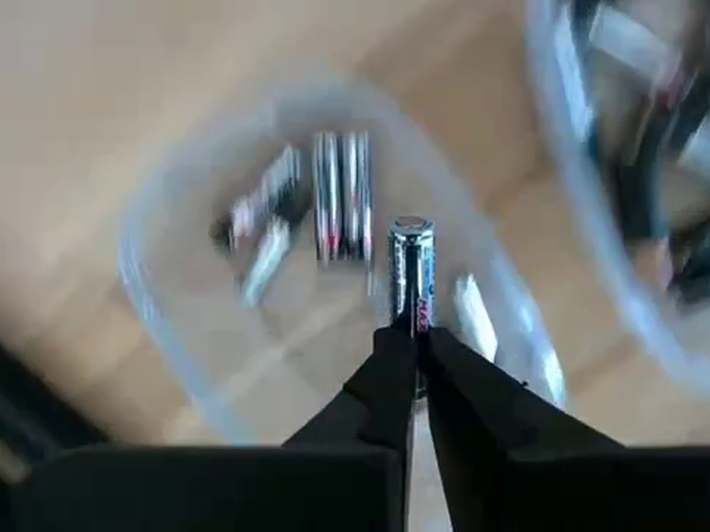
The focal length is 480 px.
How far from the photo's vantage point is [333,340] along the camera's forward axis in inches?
7.43

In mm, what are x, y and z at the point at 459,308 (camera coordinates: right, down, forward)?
(39, 16, 179)

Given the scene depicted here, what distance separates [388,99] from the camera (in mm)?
160

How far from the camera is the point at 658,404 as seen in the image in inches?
7.28

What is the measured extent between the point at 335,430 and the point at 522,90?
13.5cm

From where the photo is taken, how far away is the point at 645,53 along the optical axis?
0.144 m

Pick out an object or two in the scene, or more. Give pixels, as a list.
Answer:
- clear plastic tub (170, 297)

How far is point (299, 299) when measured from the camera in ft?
0.606

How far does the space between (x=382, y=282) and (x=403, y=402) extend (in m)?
0.110

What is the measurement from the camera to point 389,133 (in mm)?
163

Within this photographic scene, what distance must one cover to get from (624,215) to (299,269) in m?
0.117

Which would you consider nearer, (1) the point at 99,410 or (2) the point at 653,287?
(2) the point at 653,287

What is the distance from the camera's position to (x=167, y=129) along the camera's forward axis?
0.170 meters

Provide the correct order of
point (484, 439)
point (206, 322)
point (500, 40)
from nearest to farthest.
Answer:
point (484, 439), point (500, 40), point (206, 322)

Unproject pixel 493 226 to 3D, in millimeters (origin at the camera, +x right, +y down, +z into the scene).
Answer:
(50, -14, 170)

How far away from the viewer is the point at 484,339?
7.10 inches

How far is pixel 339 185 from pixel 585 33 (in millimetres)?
91

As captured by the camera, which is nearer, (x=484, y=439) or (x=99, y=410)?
(x=484, y=439)
